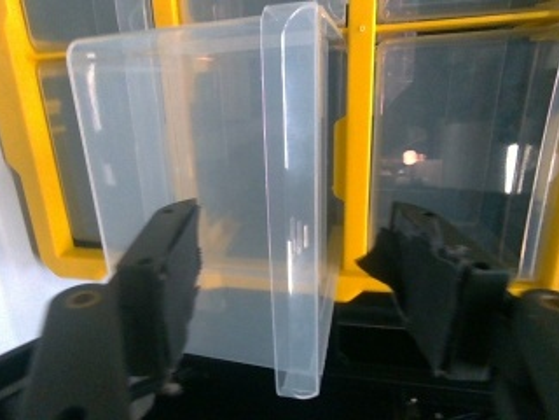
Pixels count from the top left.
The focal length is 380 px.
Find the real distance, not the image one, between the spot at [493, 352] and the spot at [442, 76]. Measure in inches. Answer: Roughly 5.7 inches in a straight line.
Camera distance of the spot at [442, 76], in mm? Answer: It's 182 millimetres away.
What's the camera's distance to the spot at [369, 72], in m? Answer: It's 0.177 metres away.
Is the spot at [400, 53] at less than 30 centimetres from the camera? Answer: Yes
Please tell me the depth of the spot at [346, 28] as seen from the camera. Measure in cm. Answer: 17.4 centimetres or so.
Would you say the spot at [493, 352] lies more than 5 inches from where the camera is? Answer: No
